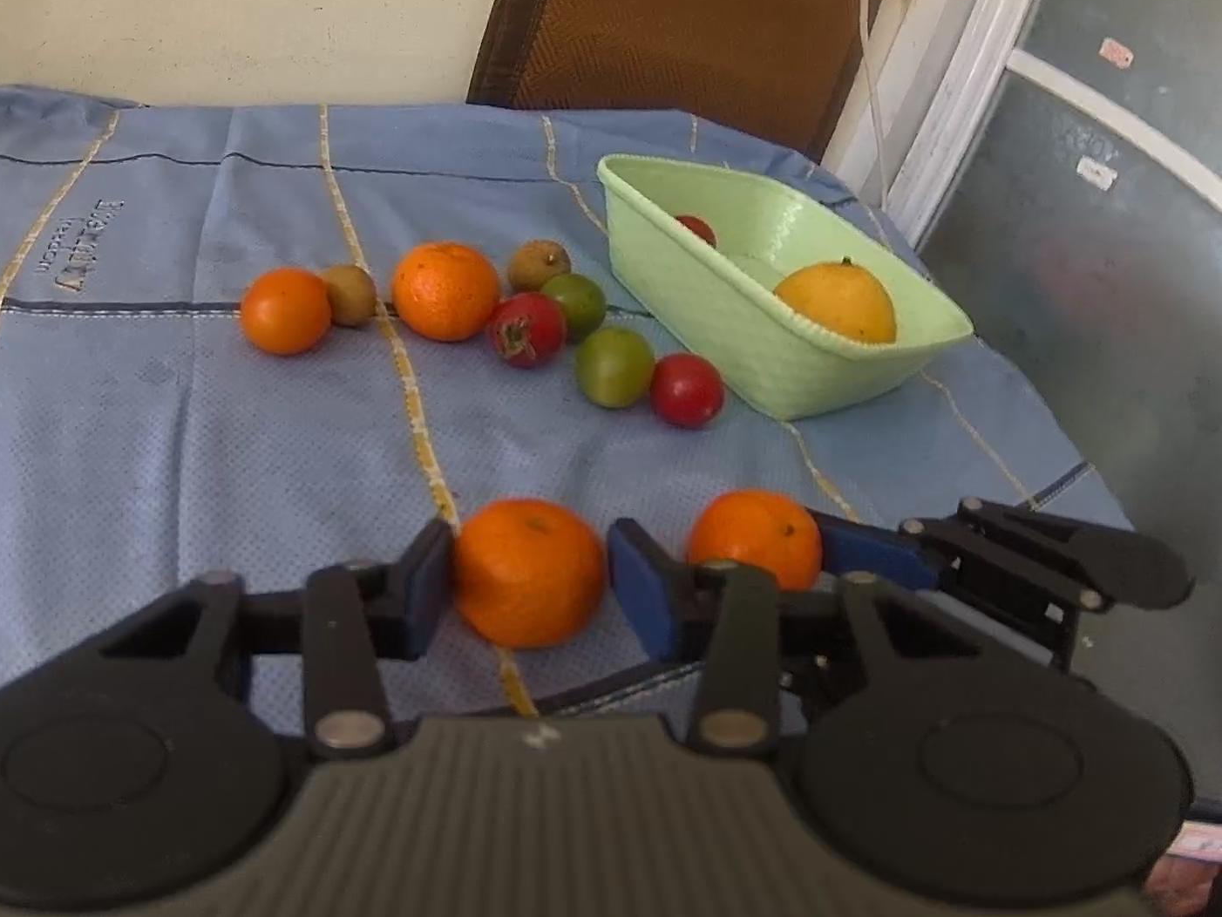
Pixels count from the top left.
> Would panning the wrist camera slightly right bring the blue cloth at column 130, row 451 nearer the image centre? Return JSON.
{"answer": "no"}
> Does hugging the left side of the frame give less or more clearance from the big yellow fruit at column 837, row 294 than hugging the right side? Return JSON.
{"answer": "more"}
